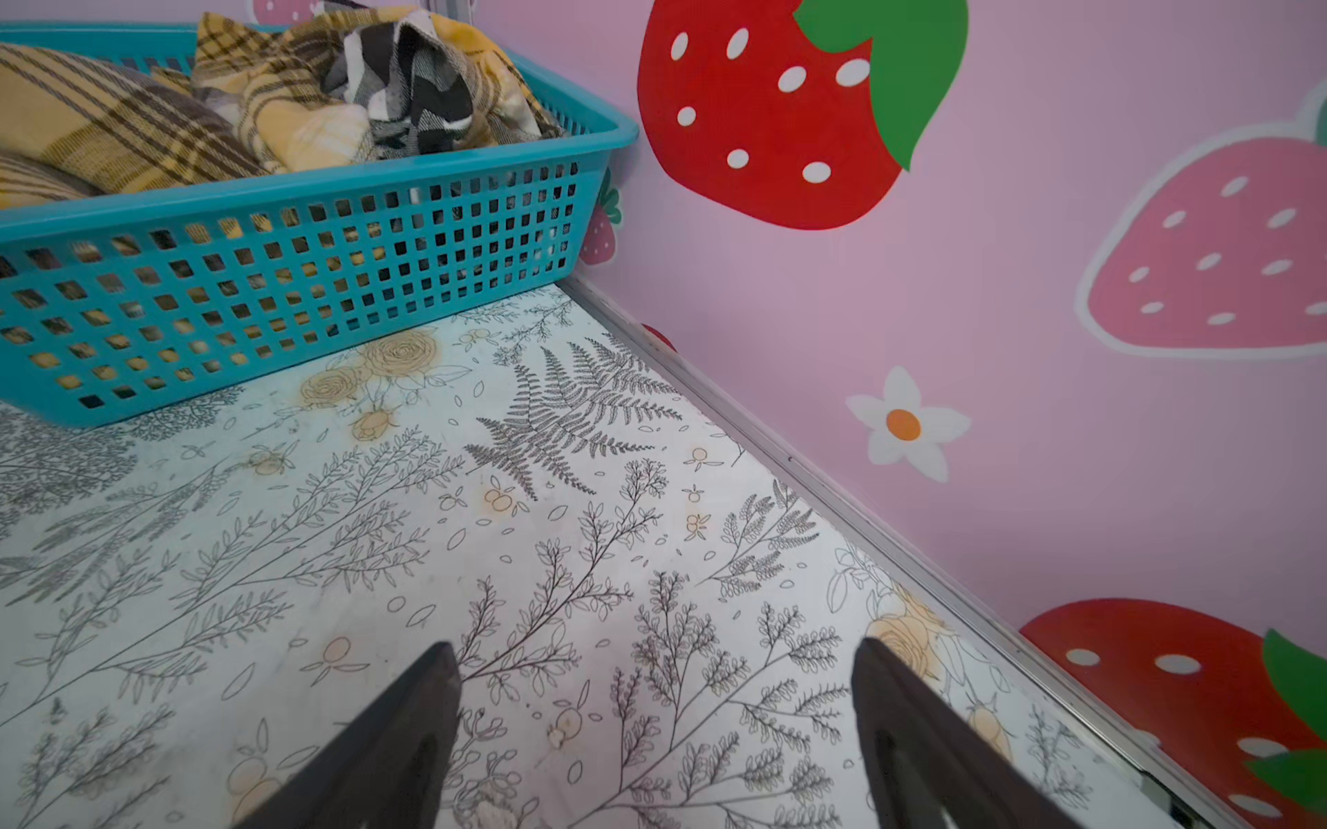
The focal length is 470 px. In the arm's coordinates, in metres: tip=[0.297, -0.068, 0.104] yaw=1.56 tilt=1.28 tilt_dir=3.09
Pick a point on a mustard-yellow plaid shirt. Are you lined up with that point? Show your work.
Mustard-yellow plaid shirt: at (108, 121)
Spot straight below the gripper: (619, 777)
Offset right in the image ≈ -0.238 m
Offset up in the image ≈ 0.195 m
Image right, in the arm's axes = (cos(yaw), sin(yaw)) = (cos(1.56), sin(1.56)) = (0.011, 1.000)
Image up, in the arm's axes = (-sin(yaw), cos(yaw)) = (-1.000, 0.011)
Move = offset right · image right + offset up · image up = -0.238 · (0.011, 1.000) + 0.195 · (-1.000, 0.011) = (-0.198, -0.236) m
Target = tip + move = (0.297, -0.068) + (-0.198, -0.236) = (0.099, -0.304) m
Length of the move = √((-0.198)² + (-0.236)²) = 0.308 m
Lined up (within 0.02 m)? 0.308 ≥ 0.02, so no
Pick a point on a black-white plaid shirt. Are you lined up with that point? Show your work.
Black-white plaid shirt: at (410, 78)
Spot straight below the gripper: (619, 777)
Offset right in the image ≈ -0.125 m
Offset up in the image ≈ 0.245 m
Image right, in the arm's axes = (cos(yaw), sin(yaw)) = (cos(1.56), sin(1.56)) = (0.011, 1.000)
Image up, in the arm's axes = (-sin(yaw), cos(yaw)) = (-1.000, 0.011)
Move = offset right · image right + offset up · image up = -0.125 · (0.011, 1.000) + 0.245 · (-1.000, 0.011) = (-0.246, -0.122) m
Target = tip + move = (0.297, -0.068) + (-0.246, -0.122) = (0.051, -0.190) m
Length of the move = √((-0.246)² + (-0.122)²) = 0.275 m
Lined up (within 0.02 m)? 0.275 ≥ 0.02, so no
